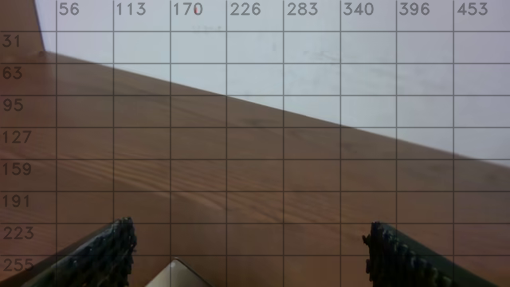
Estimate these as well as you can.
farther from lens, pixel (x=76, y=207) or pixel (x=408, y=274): Pixel (x=76, y=207).
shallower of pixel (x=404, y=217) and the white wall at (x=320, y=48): Pixel (x=404, y=217).
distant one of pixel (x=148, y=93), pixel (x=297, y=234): Pixel (x=148, y=93).
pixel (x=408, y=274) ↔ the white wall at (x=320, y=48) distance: 21 inches.
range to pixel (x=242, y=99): 24 inches.
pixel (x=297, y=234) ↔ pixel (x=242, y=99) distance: 15 inches.
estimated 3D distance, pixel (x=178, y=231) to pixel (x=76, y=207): 4 inches.
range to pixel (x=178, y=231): 11 inches.
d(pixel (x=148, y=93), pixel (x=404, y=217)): 20 inches.
